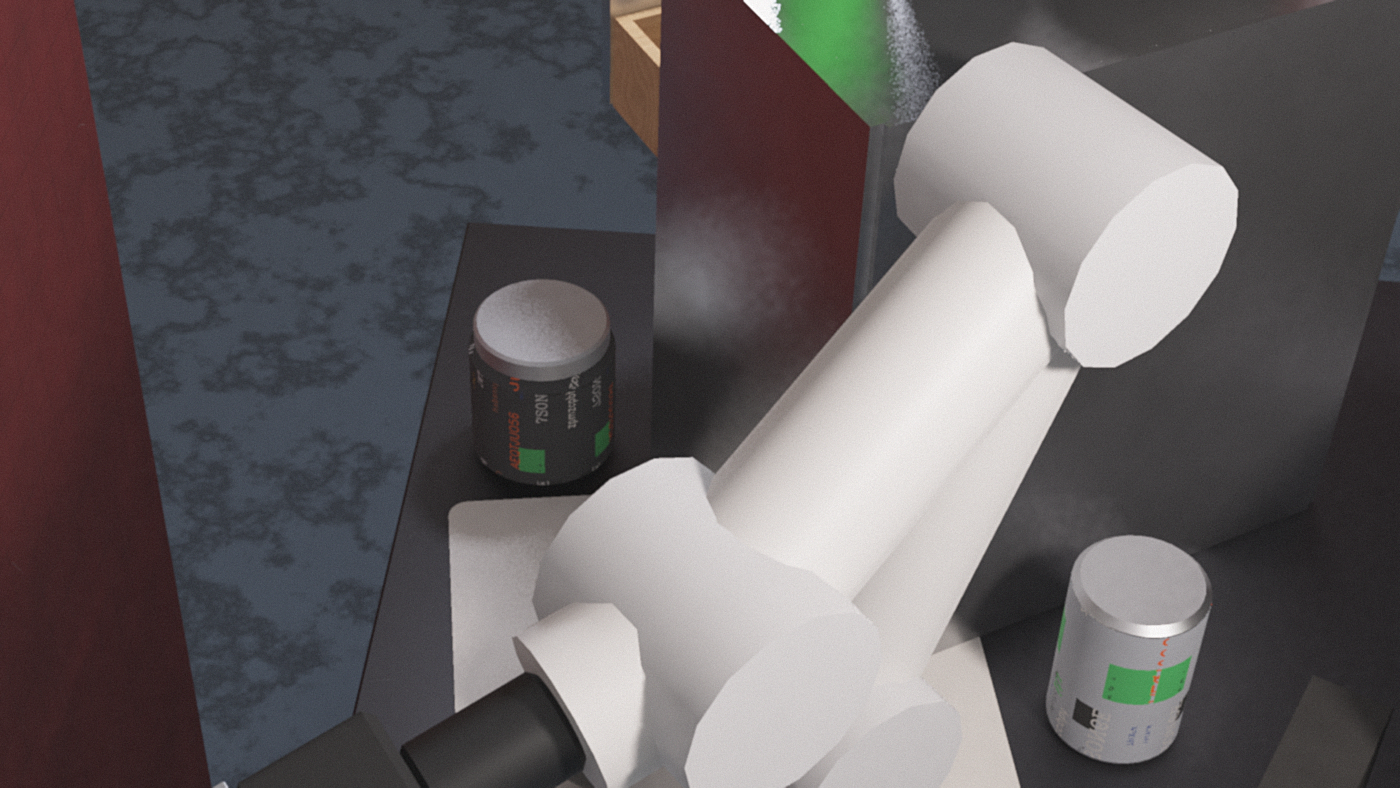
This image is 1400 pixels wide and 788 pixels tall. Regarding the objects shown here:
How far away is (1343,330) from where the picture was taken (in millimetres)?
1287

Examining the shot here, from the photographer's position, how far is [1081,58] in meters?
1.06

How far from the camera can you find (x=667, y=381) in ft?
4.34

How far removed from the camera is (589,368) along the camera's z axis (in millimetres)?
1338

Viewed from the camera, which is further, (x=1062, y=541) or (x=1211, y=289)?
(x=1062, y=541)

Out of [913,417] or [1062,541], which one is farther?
[1062,541]

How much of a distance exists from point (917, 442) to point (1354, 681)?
487 mm

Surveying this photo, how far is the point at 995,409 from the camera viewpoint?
93.6cm

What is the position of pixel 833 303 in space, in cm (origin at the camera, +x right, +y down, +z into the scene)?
(6.5, -4.4, 109.4)

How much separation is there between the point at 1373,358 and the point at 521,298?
57.5 cm

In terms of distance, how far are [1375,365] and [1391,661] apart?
0.880 ft

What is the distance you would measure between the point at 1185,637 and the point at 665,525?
0.38 m

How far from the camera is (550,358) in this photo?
4.333 ft

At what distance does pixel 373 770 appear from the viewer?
880 mm

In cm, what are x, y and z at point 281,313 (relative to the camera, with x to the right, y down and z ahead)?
(-47.9, -9.2, 257.7)

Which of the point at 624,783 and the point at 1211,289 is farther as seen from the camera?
the point at 1211,289

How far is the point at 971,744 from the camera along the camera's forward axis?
1240 mm

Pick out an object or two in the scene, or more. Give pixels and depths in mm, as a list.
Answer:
- can (1127, 648): 1169 mm
